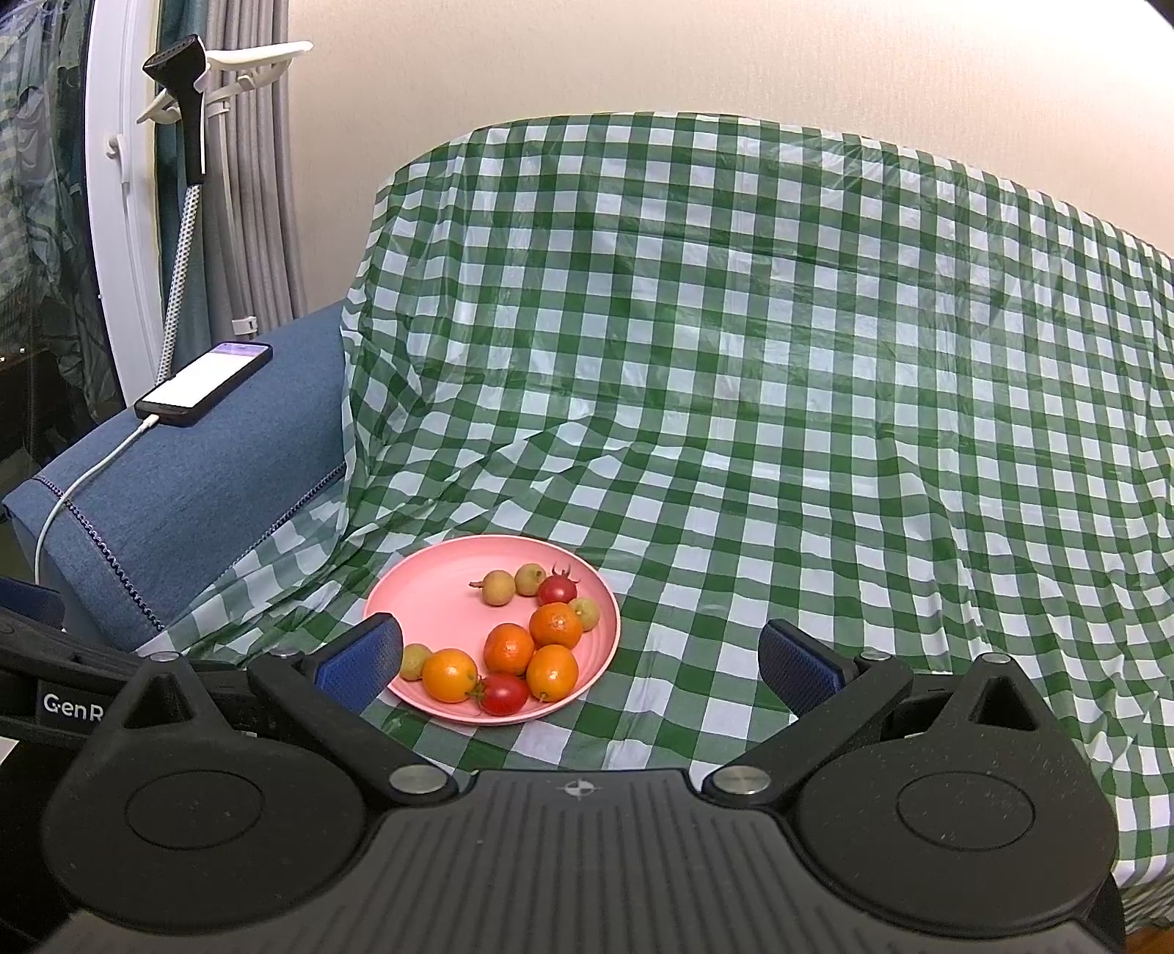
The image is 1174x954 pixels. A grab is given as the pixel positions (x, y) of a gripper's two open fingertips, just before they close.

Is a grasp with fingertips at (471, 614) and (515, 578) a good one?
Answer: No

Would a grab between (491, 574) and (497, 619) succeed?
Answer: Yes

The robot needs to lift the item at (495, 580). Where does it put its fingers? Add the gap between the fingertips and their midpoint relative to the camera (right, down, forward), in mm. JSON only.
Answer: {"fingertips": [[468, 579], [528, 607]], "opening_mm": 61, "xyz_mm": [-68, 86, 449]}

